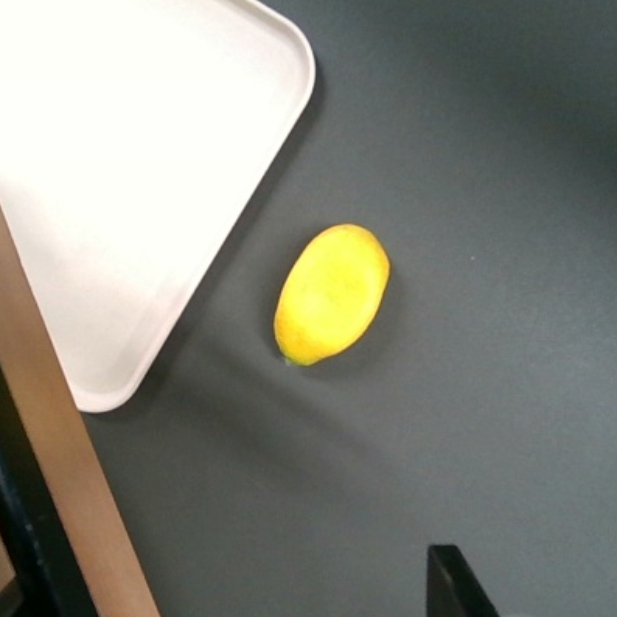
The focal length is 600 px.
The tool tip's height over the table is 229 mm.
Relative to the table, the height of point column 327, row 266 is 37 mm.
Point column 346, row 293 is 39 mm above the table.
